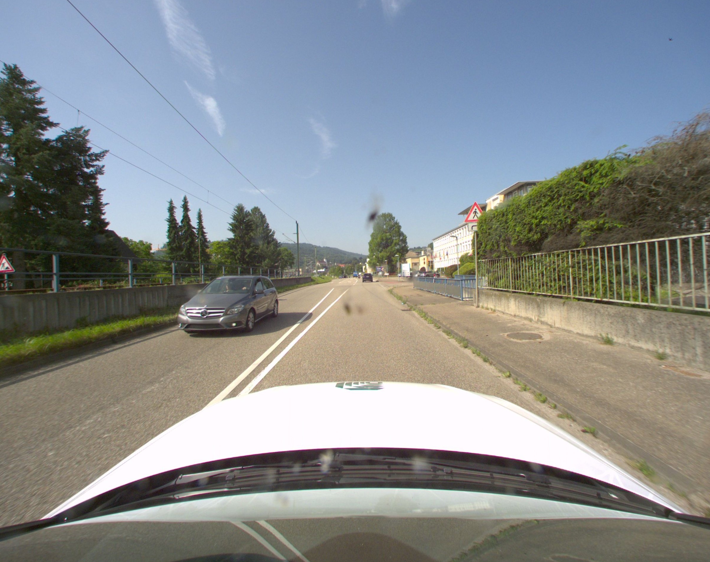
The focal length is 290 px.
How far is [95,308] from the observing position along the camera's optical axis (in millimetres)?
8071

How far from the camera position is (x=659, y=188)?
424 cm

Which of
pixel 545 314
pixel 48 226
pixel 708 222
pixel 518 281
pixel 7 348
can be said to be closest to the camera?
pixel 708 222

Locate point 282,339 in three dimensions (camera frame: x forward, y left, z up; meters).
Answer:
(7.12, 1.78, -1.40)

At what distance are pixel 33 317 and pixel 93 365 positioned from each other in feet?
9.42

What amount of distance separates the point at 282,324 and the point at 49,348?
16.9 ft

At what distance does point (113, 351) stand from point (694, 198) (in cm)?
1029

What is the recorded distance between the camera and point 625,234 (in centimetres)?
483

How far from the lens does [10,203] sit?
20.4 m

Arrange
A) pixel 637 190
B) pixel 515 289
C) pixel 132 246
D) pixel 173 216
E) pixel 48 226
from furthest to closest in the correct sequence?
pixel 132 246 > pixel 173 216 > pixel 48 226 > pixel 515 289 > pixel 637 190

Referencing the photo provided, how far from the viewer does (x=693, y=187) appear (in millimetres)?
3796

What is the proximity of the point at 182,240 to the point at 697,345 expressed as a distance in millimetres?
54334

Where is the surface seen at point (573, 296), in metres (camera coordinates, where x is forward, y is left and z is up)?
(6.14, -4.66, -0.31)

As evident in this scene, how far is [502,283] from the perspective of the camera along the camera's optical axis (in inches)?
367

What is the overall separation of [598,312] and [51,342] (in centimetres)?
1023

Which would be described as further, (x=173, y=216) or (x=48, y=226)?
(x=173, y=216)

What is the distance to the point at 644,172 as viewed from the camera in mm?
4406

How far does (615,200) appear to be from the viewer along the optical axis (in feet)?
16.2

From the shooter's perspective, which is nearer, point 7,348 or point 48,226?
point 7,348

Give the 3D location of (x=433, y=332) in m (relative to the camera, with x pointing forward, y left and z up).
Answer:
(7.64, -2.08, -1.33)

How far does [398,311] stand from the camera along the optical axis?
476 inches

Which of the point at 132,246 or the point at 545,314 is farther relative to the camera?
the point at 132,246

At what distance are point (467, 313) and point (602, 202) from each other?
17.1 feet
